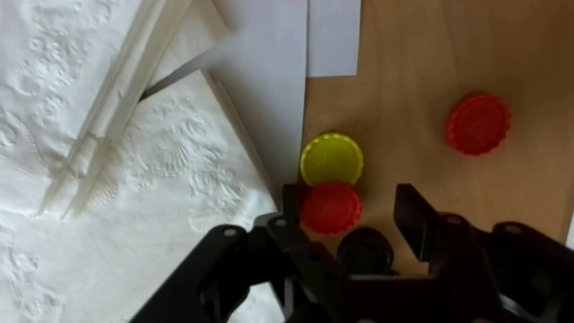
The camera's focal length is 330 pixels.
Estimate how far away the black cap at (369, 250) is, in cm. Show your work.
Actual size ≈ 3.0 cm
Opposite edges: (337, 250), (393, 250)
Apparent size = 393 - 337 = 56 px
Distance = focal length · actual size / apparent size = 330 · 3.0 / 56 = 17.7 cm
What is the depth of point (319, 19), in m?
0.147
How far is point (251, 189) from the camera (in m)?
0.155
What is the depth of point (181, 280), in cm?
9.3
